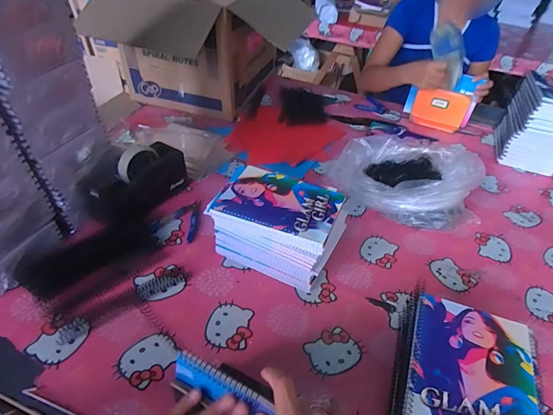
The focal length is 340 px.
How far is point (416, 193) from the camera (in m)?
0.726
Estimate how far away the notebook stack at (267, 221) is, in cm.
63.5
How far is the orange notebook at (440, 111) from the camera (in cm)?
107.1
